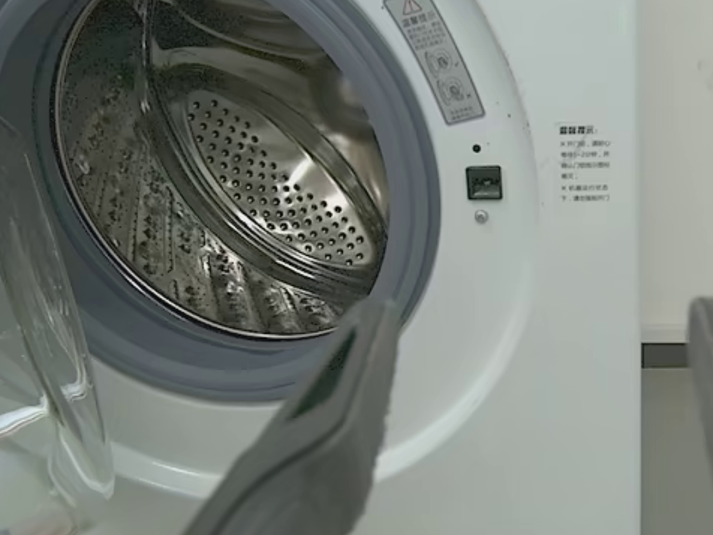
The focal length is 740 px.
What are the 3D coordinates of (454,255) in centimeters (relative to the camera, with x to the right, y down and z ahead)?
(6.3, -0.8, 48.7)

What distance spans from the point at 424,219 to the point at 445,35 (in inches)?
4.55

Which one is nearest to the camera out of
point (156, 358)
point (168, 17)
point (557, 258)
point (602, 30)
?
point (602, 30)

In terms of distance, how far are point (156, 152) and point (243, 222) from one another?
0.11 m

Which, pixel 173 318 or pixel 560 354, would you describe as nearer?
pixel 560 354

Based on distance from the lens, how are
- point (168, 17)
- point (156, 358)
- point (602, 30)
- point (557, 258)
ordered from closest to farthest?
point (602, 30) → point (557, 258) → point (156, 358) → point (168, 17)

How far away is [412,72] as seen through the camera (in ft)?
1.47

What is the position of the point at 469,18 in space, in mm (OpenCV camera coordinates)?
(64, -142, 421)

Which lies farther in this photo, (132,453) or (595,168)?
(132,453)

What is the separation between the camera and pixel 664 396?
99.6cm

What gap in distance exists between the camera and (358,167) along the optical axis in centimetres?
87.9

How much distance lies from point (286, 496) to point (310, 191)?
0.82 m

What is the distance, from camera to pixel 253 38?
84.6 cm

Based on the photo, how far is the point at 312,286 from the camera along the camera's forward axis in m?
0.87

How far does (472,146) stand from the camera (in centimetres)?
45.4

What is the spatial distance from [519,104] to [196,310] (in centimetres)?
41.0

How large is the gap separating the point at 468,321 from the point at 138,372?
0.27m

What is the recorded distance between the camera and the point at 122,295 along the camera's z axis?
64.9 cm

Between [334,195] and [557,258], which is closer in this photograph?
[557,258]

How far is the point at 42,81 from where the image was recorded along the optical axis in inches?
23.46

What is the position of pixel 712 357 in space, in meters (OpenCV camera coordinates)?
(0.047, 0.012, 0.092)

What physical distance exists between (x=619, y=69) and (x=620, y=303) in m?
0.14

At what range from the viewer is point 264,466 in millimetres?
87
